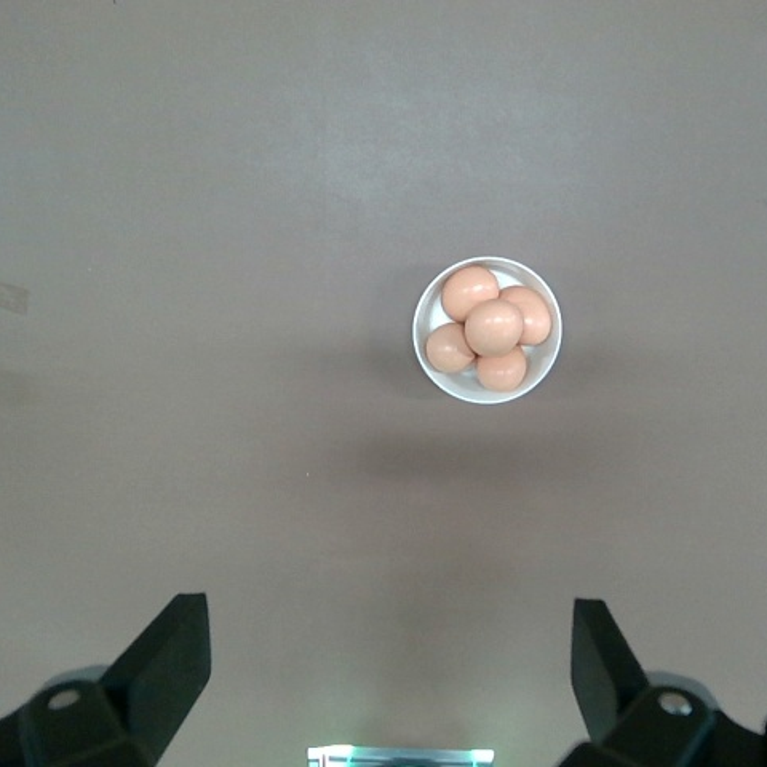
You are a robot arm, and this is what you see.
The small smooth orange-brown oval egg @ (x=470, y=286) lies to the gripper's right.
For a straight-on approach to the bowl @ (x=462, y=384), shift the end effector 4 cm right and 2 cm up.
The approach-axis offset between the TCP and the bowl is 36 cm.
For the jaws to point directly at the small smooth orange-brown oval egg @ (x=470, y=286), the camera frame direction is up.
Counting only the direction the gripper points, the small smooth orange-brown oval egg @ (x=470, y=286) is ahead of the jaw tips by 34 cm.
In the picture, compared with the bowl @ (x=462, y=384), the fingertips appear lower.
